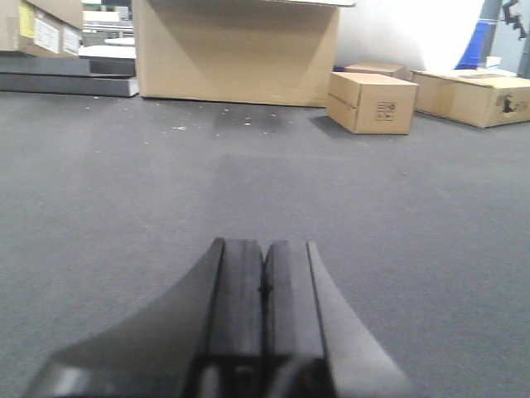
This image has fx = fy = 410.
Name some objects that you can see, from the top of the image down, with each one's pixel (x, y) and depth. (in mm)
- cardboard box with label: [49, 28]; 960 mm
- large brown cardboard box: [256, 51]; 903 mm
- small brown cardboard box: [395, 70]; 956 mm
- large brown cardboard box: [477, 99]; 855 mm
- small brown cardboard box: [361, 103]; 735 mm

